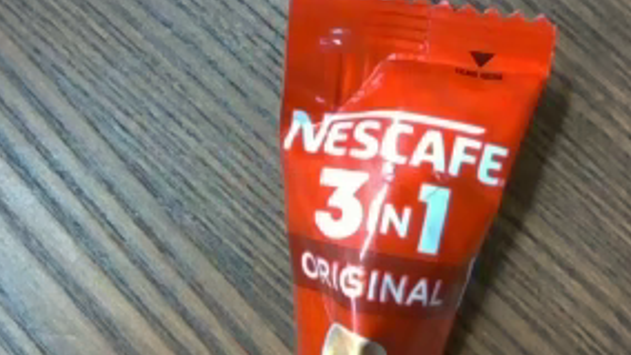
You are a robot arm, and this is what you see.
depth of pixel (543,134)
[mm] About 105 mm
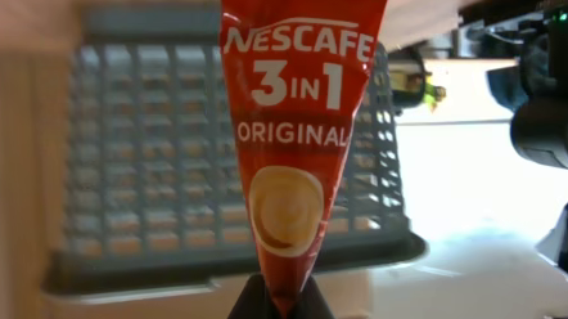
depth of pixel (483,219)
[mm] About 2672 mm
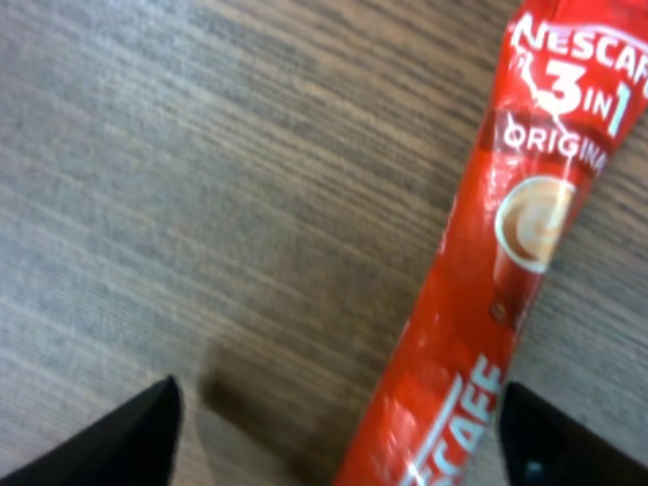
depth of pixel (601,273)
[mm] About 98 mm
